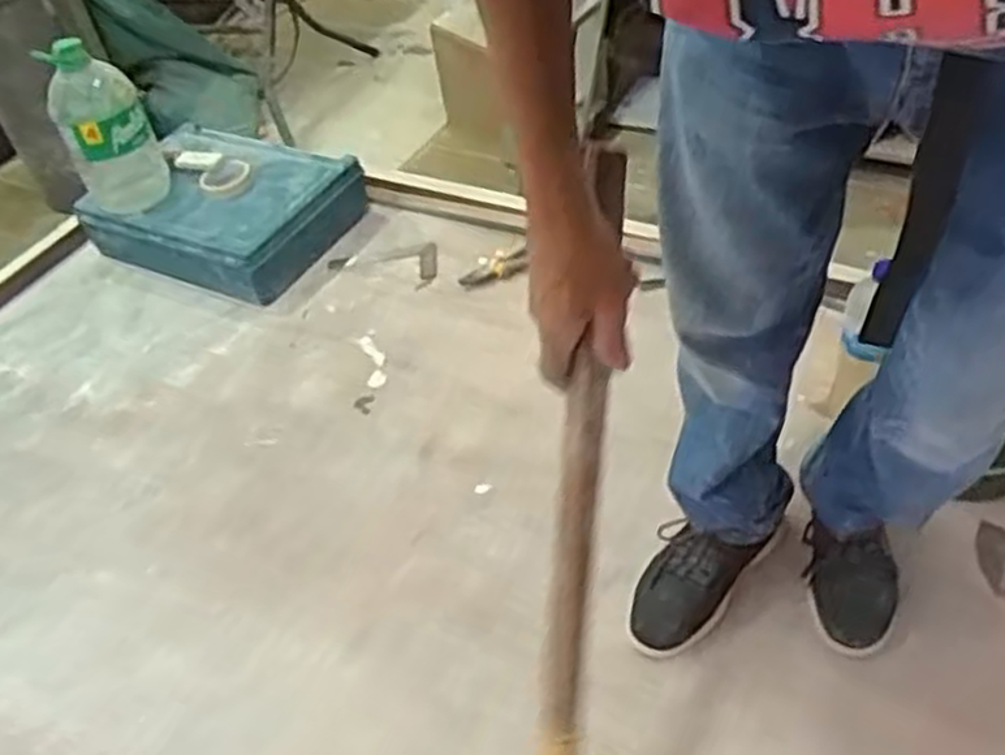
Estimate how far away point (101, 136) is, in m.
1.565
